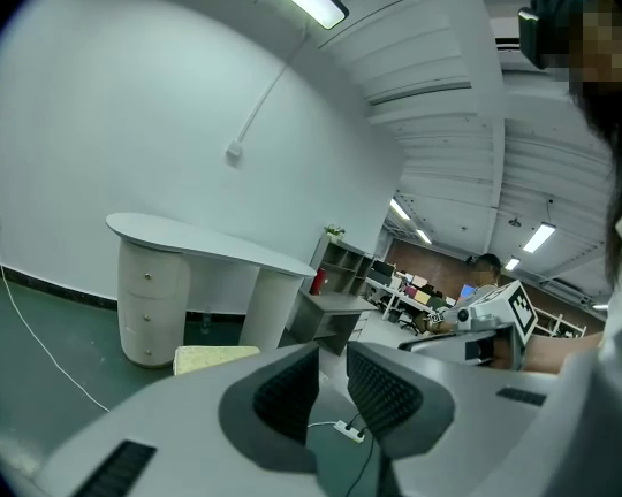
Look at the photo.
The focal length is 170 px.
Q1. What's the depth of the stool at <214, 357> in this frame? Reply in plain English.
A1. It's 56 centimetres away.

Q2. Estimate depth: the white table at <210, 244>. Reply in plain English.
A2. Looks like 81 centimetres.

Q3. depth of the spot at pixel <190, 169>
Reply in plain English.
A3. About 99 centimetres from the camera.

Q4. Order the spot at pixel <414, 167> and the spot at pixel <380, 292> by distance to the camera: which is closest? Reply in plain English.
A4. Going with the spot at pixel <414, 167>.

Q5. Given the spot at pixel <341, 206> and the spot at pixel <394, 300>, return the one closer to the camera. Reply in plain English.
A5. I'd say the spot at pixel <341, 206>.

